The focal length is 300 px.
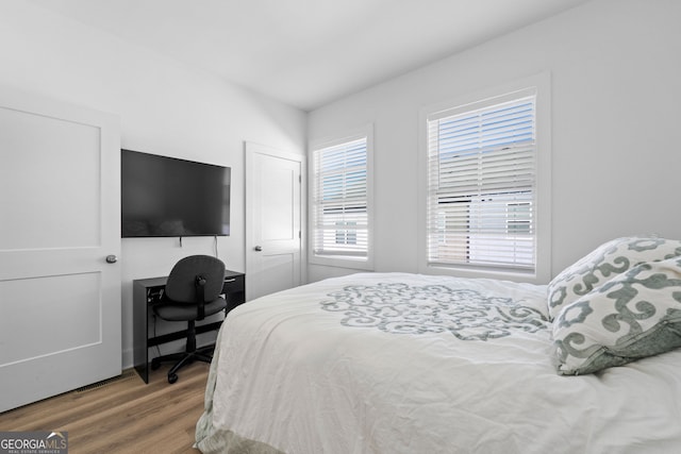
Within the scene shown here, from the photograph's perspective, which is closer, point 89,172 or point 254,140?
point 89,172

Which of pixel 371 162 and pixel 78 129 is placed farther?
pixel 371 162

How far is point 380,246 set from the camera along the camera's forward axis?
11.0 ft

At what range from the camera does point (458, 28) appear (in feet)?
7.98

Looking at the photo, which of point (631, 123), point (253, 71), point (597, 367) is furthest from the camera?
point (253, 71)

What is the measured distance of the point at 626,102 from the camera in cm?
201

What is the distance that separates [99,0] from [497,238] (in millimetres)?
3518

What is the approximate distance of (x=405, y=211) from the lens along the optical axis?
3139 mm

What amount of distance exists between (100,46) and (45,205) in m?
1.38

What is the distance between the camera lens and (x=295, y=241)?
395 cm

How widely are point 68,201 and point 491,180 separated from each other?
3326mm

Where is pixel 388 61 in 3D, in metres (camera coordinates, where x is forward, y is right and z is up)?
(2.91, 0.47, 1.60)

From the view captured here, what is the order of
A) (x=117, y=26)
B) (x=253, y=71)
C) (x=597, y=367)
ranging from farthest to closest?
(x=253, y=71) > (x=117, y=26) > (x=597, y=367)

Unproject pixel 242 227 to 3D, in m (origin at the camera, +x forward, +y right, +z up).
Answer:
(3.41, -1.11, 0.00)

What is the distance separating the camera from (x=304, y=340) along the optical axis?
1.14m

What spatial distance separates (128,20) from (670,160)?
392 centimetres

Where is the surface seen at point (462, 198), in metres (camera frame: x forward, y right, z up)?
(2.80, 1.13, 0.27)

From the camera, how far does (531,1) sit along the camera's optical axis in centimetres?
215

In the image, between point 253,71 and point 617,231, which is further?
point 253,71

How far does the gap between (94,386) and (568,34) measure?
4395 millimetres

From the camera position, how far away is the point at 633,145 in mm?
1992

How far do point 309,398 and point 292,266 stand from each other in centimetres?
292

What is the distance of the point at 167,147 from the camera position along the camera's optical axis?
2855 mm
